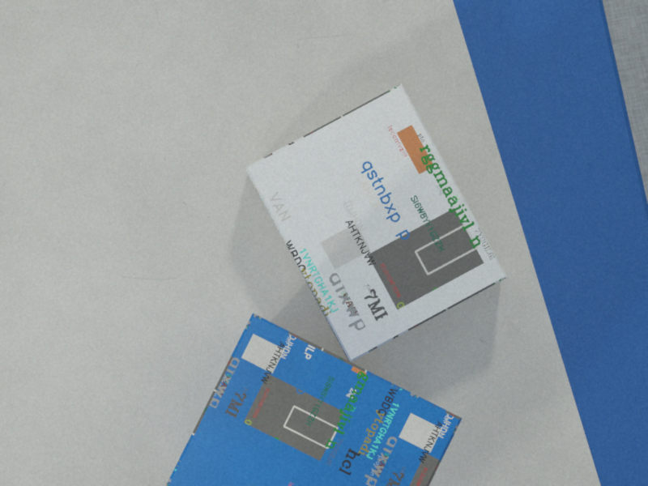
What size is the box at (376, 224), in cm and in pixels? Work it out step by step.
True size ≈ 8.7 cm
Opposite edges: (323, 125), (428, 319)
Size in the image = √((428 − 323)² + (319 − 125)²) = 221 px
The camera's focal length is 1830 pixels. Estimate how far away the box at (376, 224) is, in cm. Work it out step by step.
Distance = focal length × true size ÷ size in the image = 1830 × 8.7 ÷ 221 = 72.0 cm
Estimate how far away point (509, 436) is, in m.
0.75
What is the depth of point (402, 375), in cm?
74.7
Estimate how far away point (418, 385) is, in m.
0.75
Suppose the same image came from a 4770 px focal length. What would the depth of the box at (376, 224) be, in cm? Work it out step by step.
Distance = focal length × true size ÷ size in the image = 4770 × 8.7 ÷ 221 = 187.8 cm
